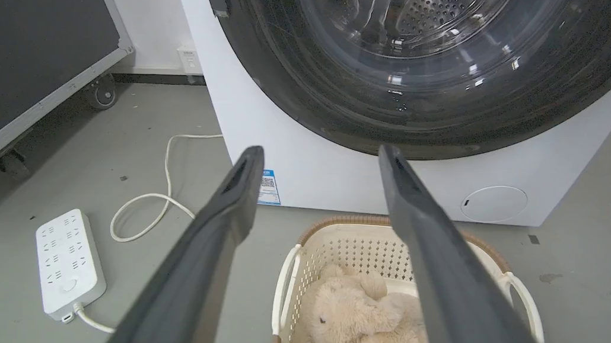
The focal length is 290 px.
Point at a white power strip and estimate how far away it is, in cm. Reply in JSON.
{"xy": [72, 276], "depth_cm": 52.0}
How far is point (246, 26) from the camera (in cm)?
34.5
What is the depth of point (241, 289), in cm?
51.8
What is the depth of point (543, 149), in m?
0.437
